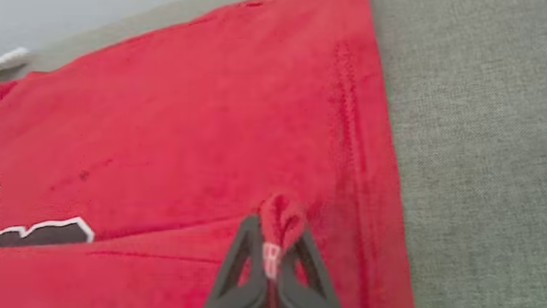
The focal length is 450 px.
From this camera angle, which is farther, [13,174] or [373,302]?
[13,174]

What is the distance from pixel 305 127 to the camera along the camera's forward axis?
8.09 inches

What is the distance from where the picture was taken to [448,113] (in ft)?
0.632

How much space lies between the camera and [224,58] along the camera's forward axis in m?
0.257

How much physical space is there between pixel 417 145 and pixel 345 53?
5.6 cm

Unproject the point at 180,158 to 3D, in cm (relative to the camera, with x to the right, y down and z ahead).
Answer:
(-4.6, 0.2, 22.4)

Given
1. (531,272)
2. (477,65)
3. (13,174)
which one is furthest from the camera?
(13,174)

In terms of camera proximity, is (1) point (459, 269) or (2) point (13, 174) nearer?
(1) point (459, 269)

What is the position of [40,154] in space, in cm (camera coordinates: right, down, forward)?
(-13.5, 0.0, 26.1)

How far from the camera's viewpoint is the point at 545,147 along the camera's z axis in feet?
0.559

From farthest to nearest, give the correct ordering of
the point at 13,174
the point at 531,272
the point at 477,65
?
the point at 13,174 > the point at 477,65 > the point at 531,272

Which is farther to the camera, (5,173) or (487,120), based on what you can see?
(5,173)

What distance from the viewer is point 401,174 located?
0.185 metres

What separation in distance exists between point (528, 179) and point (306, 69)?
0.107m

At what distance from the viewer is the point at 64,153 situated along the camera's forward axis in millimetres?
253

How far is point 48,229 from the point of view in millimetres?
221

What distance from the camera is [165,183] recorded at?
8.56 inches

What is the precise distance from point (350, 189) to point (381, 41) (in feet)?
0.284

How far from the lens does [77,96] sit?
0.285 metres

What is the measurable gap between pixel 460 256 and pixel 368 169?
4.7cm

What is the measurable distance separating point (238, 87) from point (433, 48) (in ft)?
0.322

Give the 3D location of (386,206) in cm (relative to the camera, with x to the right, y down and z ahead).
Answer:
(4.4, 2.0, 17.7)

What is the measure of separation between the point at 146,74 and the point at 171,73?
0.061 ft
